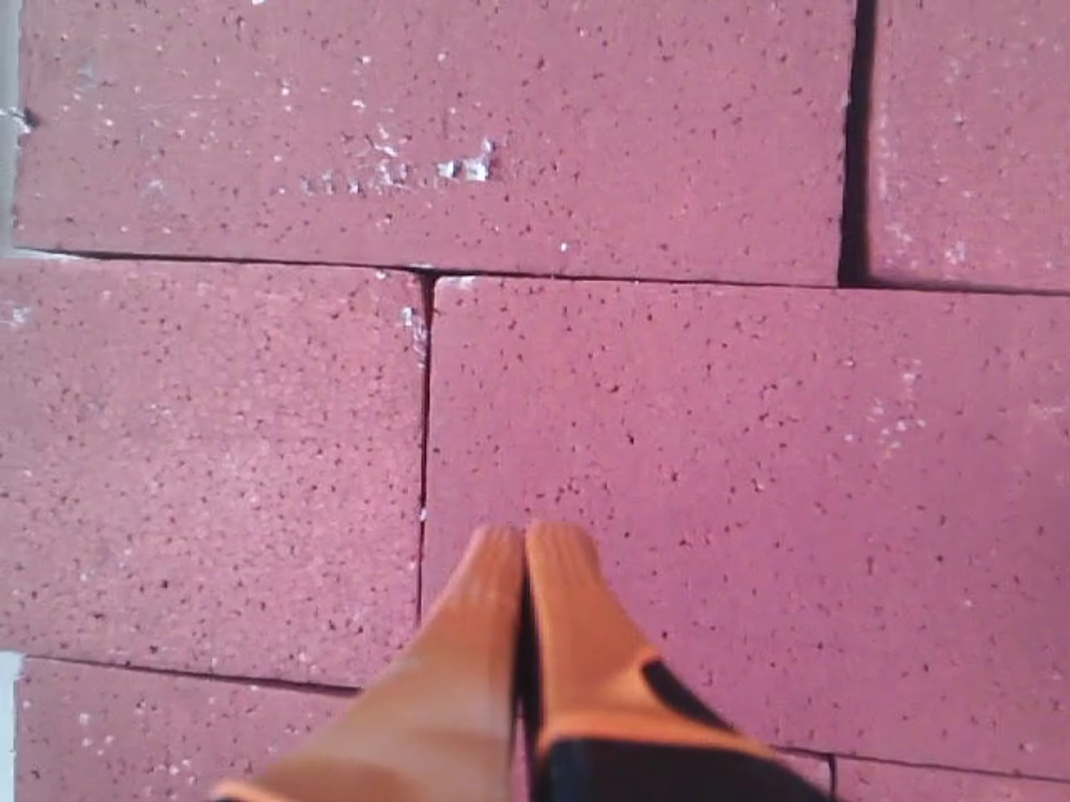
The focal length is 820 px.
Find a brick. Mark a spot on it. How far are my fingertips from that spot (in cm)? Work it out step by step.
Where the fingertips would meet: pixel (528, 585), depth ≈ 12.0 cm
Brick: pixel (209, 421), depth ≈ 24.1 cm
Ahead = object depth - fingertip depth = 24.1 - 12.0 = 12.1 cm
Right of the fingertips ≈ -9.3 cm
Down from the fingertips ≈ -1.6 cm
Distance = √(ahead² + right² + down²) = √(12.1² + (-9.3)² + (-1.6)²) = 15.3 cm
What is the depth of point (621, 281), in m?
0.219
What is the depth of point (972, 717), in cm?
20.9
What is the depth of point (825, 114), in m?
0.210
